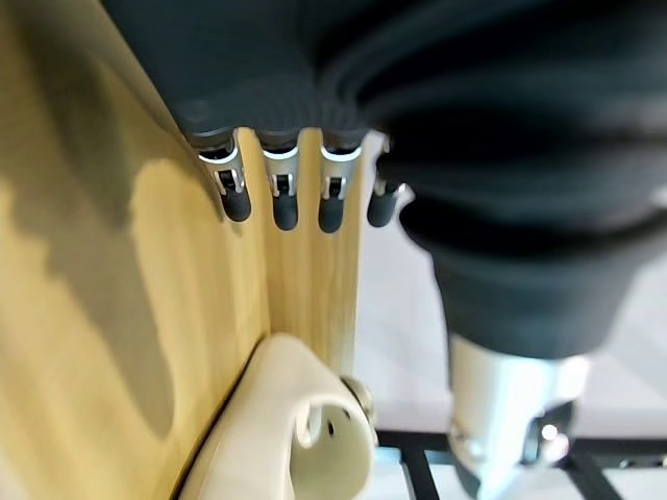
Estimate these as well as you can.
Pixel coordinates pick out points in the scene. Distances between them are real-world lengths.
How far do you reckon the spot at (536, 300) is from the spot at (161, 343)?
118 mm
Which is more close to camera, the spot at (161, 343) or the spot at (178, 438)?
the spot at (161, 343)
Distance of the spot at (281, 94) relative to the spot at (94, 25)?
59 mm
What is the depth value of the spot at (281, 94)?
62 mm
Say whether the spot at (536, 300) is located less than 34 mm from the camera that shot this.
nope
How do the spot at (140, 402) and the spot at (67, 472) compare, which is closer to the camera?
the spot at (67, 472)
